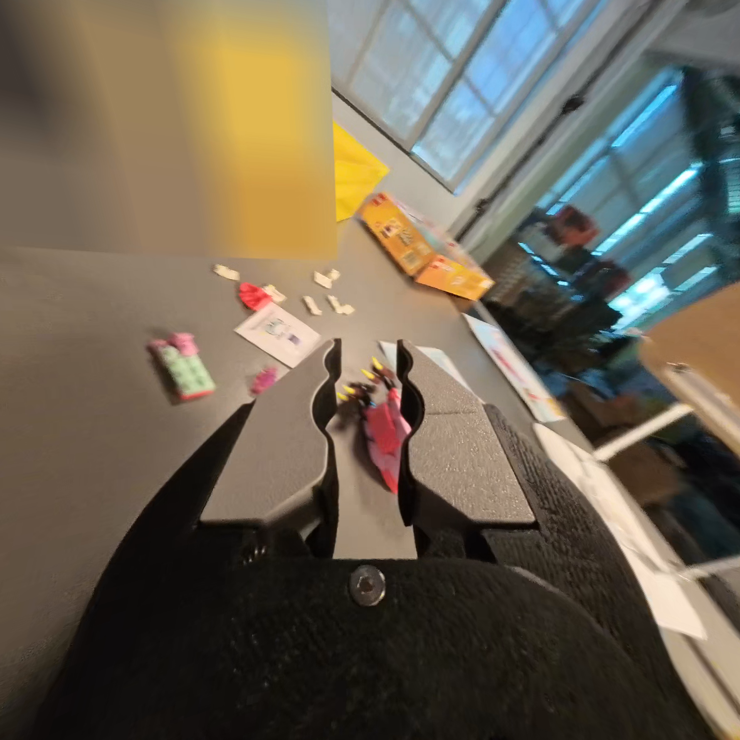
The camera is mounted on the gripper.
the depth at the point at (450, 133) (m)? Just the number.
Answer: 2.96
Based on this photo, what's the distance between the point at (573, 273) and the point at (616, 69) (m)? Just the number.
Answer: 1.93
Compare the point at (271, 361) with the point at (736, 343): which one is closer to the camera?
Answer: point at (271, 361)
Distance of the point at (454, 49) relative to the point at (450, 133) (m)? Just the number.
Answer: 0.57
